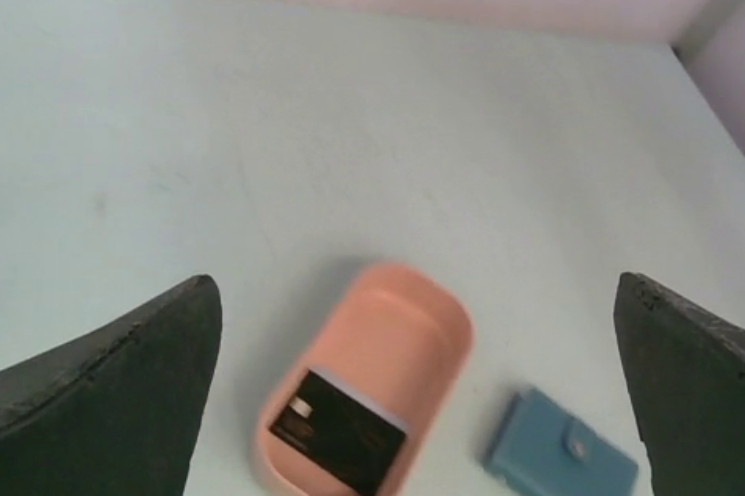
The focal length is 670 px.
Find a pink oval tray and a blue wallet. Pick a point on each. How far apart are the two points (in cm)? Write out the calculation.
Pink oval tray: at (390, 345), depth ~ 51.5 cm
Blue wallet: at (551, 460), depth ~ 49.6 cm
Offset in the image plane ~ 14.6 cm
Depth offset = 51.5 - 49.6 = 1.9 cm
Straight-line distance = sqrt(offset in the image plane**2 + depth offset**2) = sqrt(14.6**2 + 1.9**2) = 14.7 cm
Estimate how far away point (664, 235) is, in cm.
71.2
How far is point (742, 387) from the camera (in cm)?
8.9
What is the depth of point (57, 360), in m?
0.095
